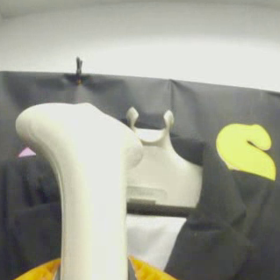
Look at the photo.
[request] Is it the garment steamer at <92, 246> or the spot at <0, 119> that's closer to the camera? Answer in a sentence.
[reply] The garment steamer at <92, 246> is closer.
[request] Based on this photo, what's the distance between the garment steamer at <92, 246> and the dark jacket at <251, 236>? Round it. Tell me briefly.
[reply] Looks like 8 inches.
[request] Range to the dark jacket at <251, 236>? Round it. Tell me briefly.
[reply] Roughly 10 inches.
